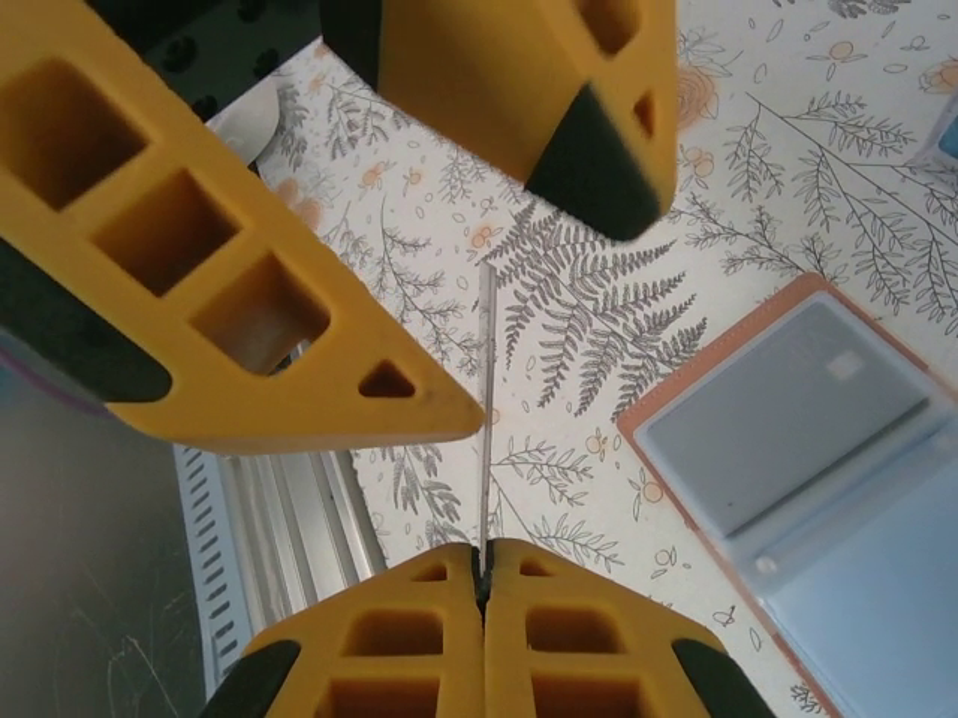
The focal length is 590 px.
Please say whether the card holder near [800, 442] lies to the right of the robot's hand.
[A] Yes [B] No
[A] Yes
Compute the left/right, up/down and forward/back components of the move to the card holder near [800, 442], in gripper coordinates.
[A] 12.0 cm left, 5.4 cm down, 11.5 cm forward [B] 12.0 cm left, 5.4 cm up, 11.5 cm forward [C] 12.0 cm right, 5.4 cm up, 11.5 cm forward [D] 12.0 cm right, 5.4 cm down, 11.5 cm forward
[D] 12.0 cm right, 5.4 cm down, 11.5 cm forward
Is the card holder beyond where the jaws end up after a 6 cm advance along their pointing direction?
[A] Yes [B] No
[A] Yes
